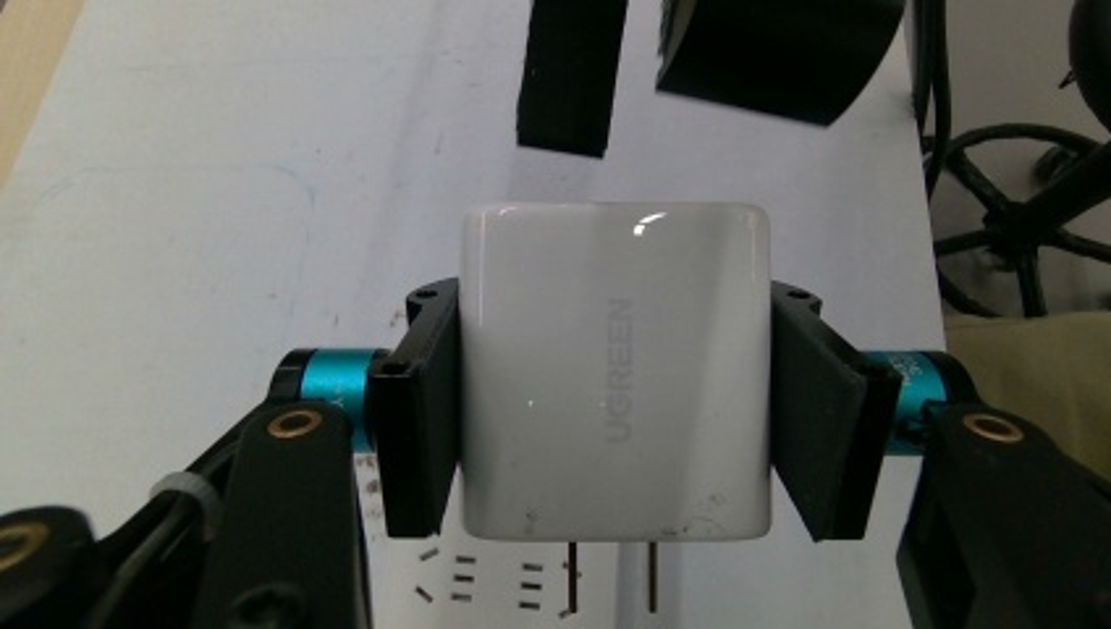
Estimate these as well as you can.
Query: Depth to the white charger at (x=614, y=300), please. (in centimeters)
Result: 8.9 cm.
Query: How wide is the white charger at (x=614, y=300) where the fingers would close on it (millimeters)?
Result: I'd say 47 mm.
